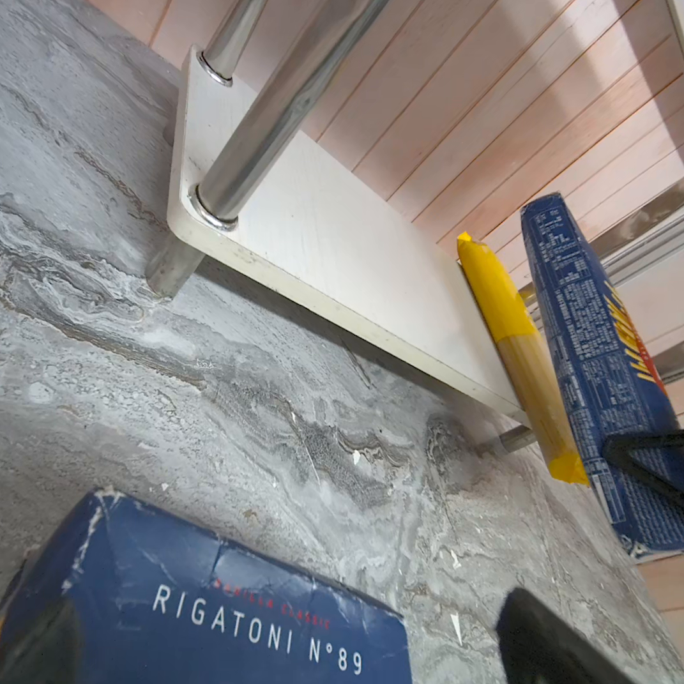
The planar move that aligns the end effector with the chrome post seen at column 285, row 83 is 0.2 cm right and 10.9 cm up.
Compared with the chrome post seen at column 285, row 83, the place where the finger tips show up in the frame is lower.
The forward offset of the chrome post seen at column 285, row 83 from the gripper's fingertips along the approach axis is 16.1 cm.
